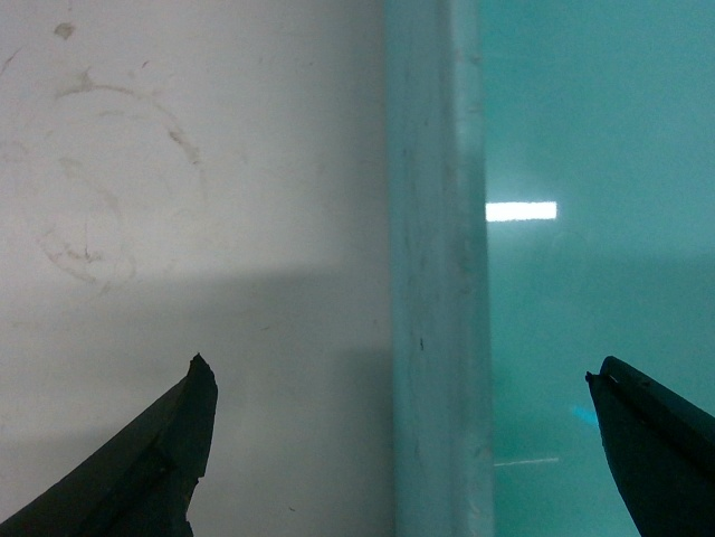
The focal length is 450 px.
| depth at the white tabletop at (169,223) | 0.140 m |
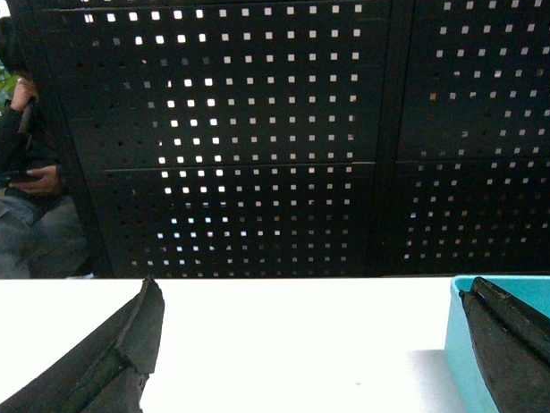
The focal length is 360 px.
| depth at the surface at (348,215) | 0.774 m |
